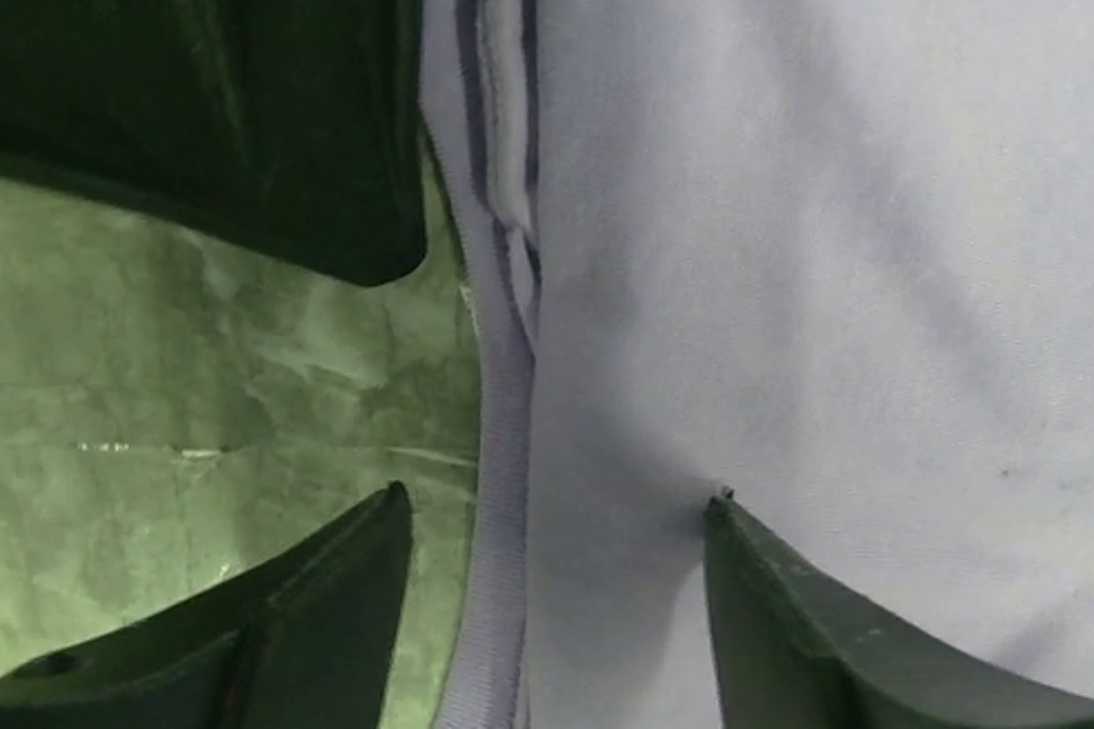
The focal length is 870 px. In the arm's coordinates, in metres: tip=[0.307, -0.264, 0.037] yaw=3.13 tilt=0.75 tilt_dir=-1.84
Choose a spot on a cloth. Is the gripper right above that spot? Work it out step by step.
Cloth: at (917, 194)
Spot straight below the gripper: (545, 499)
Error right in the picture ≈ 0.068 m
Error up in the picture ≈ 0.057 m
Picture right, in the arm's axes = (cos(yaw), sin(yaw)) = (cos(3.13), sin(3.13)) = (-1.000, 0.012)
Picture up, in the arm's axes = (-sin(yaw), cos(yaw)) = (-0.012, -1.000)
Move = error right × picture right + error up × picture up = 0.068 × (-1.000, 0.012) + 0.057 × (-0.012, -1.000) = (-0.069, -0.056) m
Target = tip + move = (0.307, -0.264) + (-0.069, -0.056) = (0.238, -0.320) m
Distance to move = √((-0.069)² + (-0.056)²) = 0.089 m
Lined up (within 0.02 m)? 0.089 ≥ 0.02, so no
